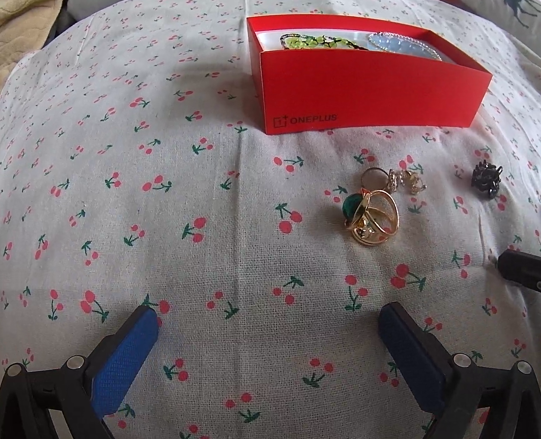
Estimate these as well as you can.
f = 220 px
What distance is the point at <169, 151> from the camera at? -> About 14.6 centimetres
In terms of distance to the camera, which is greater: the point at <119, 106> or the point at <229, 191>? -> The point at <119, 106>
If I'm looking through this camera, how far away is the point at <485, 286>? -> About 9.5 centimetres
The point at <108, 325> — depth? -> About 9.5 centimetres
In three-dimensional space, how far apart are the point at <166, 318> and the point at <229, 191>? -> About 7.0 centimetres
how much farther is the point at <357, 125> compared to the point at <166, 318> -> About 6.2 centimetres
